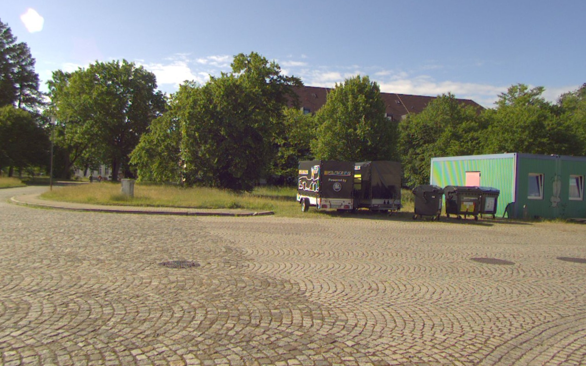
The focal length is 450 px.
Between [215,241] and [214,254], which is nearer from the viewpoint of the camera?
[214,254]

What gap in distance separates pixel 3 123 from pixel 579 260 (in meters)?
69.9

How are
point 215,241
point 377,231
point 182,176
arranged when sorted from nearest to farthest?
point 215,241, point 377,231, point 182,176

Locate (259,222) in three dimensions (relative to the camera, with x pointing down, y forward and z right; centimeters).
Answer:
(125, 1487, -113)

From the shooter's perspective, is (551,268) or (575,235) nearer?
(551,268)

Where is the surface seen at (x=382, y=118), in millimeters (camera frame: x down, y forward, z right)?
(-6392, 47596, 9105)

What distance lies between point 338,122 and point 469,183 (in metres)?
26.2

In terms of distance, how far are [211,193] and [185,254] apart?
13.0m

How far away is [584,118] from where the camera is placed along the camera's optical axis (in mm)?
56982

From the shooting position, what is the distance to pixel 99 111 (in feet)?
186

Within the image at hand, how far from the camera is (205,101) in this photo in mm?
37181

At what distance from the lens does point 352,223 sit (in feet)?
51.6

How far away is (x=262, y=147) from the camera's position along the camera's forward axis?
38497mm

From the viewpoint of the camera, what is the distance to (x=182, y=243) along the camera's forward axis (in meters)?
9.61

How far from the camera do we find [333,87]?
49500 mm

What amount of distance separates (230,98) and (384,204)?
24.8m

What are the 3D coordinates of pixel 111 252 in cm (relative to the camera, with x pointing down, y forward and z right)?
(125, 805, -338)

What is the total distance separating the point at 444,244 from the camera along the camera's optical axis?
38.1 feet

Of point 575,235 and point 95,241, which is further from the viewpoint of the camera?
point 575,235

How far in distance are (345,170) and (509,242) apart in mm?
8027

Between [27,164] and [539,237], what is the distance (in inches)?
2834

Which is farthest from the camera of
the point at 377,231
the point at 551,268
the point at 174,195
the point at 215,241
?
the point at 174,195

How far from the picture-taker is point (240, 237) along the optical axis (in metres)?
10.9
